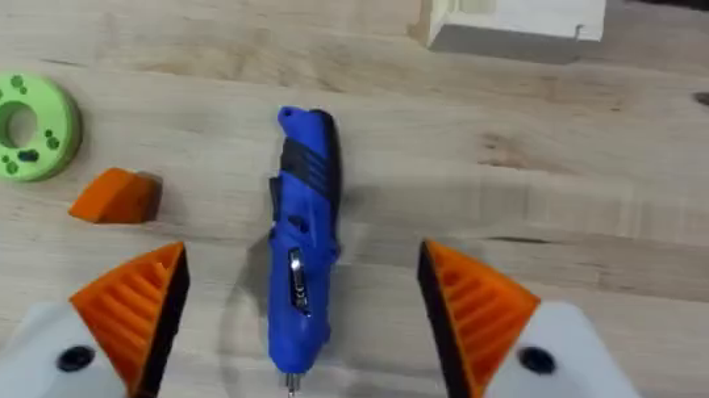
Measured point to point, the screwdriver at (304, 185) and the green disc at (12, 92) are 0.245 meters apart.
Edge to edge, the screwdriver spans 0.050 meters.
Tip to tip, the screwdriver measures about 0.199 meters.
Seen from the camera, the green disc lies at a depth of 0.382 meters.
